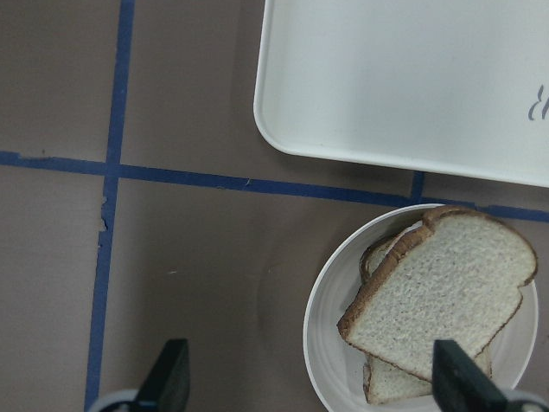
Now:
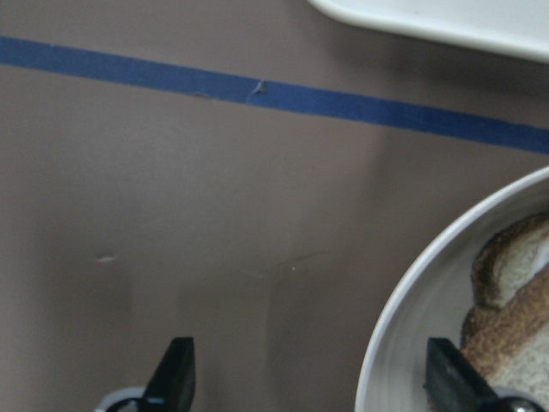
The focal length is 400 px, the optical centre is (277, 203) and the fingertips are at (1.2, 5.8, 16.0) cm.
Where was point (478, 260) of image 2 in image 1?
[360, 261]
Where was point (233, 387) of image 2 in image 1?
[239, 339]
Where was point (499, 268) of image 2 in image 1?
[367, 263]
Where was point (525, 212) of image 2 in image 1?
[380, 236]
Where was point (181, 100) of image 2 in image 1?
[211, 190]
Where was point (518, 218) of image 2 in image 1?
[377, 238]
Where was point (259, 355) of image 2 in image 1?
[253, 319]
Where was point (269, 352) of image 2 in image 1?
[258, 317]
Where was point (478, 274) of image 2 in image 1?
[361, 268]
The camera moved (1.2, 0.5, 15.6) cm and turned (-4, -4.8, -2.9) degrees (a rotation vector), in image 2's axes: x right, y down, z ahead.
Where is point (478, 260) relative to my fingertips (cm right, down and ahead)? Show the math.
In image 1: (360, 261)
Lens distortion: small
With the camera's turn undone = (360, 261) rotated by (4, 4.8, 2.9) degrees = (392, 239)
Shift in x = 392 - 478 = -86 px
Pixels from centre = 392 - 277 = 115 px
Depth = (focal length × move right - pixels from centre × move ahead) / shift = (400 × 1.2 - 115 × 15.6) / (-86) = (480 - 1794) / (-86) = -1314 / (-86) = 15.3 cm
Right of the camera = (x - centre x) × depth / focal length = (478 - 277) × 15.3 / 400 = 7.7 cm
Down from the camera = (y - centre y) × depth / focal length = (260 - 203) × 15.3 / 400 = 2.2 cm
Offset = (right, down, depth) - fingertips = (7.7, 2.2, 15.3) - (1.2, 5.8, 16.0) = (6.5, -3.6, -0.7) cm
Would closing now pinch that exact spot? no
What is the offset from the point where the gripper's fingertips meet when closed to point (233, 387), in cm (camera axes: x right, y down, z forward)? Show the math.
In image 1: (239, 339)
Lens distortion: small
With the camera's turn undone = (239, 339) rotated by (4, 4.8, 2.9) degrees = (267, 307)
Shift in y = 307 - 387 = -80 px
Pixels from centre = 307 - 203 = 104 px
Depth = (focal length × move down - pixels from centre × move ahead) / shift = (400 × 0.5 - 104 × 15.6) / (-80) = (200 - 1622.4) / (-80) = -1422.4 / (-80) = 17.8 cm
Right of the camera = (x - centre x) × depth / focal length = (233 - 277) × 17.8 / 400 = -2.0 cm
Down from the camera = (y - centre y) × depth / focal length = (387 - 203) × 17.8 / 400 = 8.2 cm
Offset = (right, down, depth) - fingertips = (-2.0, 8.2, 17.8) - (1.2, 5.8, 16.0) = (-3.2, 2.4, 1.8) cm
Would closing now pinch that exact spot? no
